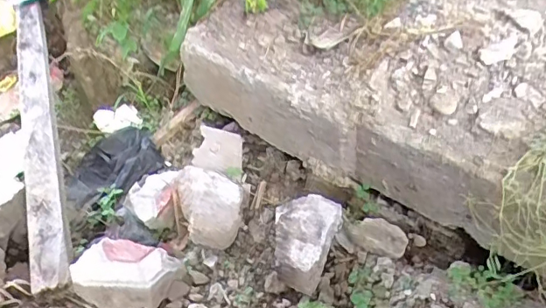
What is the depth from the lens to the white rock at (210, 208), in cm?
92.0
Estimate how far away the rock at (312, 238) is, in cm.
83.0
